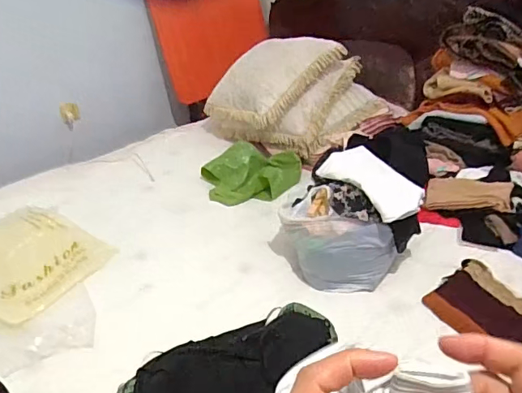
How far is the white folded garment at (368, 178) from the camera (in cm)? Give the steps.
Endpoints: (330, 154), (415, 213)
Real span: about 26.5 cm
Span in the image = sqrt((415 - 330)^2 + (213 - 154)^2) = 103 px
Focal length: about 480 px
Distance = focal length * real span / span in the image = 480 * 26.5 / 103 = 123.5 cm
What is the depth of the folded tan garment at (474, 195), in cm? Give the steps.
Endpoints: (425, 193), (510, 195)
Real span: about 25.6 cm
Span in the image = sqrt((510 - 425)^2 + (195 - 193)^2) = 85 px
Distance = focal length * real span / span in the image = 480 * 25.6 / 85 = 144.6 cm
